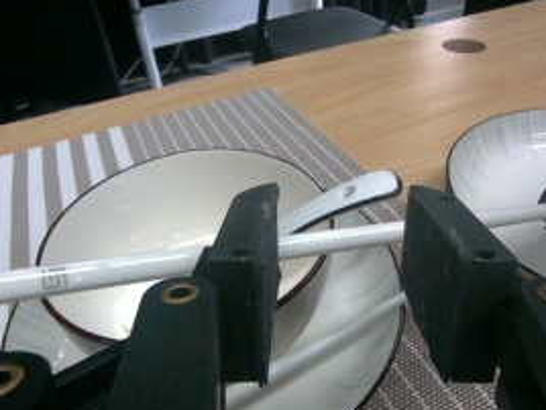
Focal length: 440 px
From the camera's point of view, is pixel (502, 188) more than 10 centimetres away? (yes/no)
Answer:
Yes
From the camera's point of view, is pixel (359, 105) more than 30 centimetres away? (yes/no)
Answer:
Yes
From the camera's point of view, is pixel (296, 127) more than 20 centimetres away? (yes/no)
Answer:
Yes
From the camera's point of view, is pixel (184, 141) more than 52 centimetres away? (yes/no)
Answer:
No
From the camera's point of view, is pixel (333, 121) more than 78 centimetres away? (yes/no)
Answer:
No
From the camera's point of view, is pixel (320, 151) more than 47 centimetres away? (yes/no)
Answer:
No
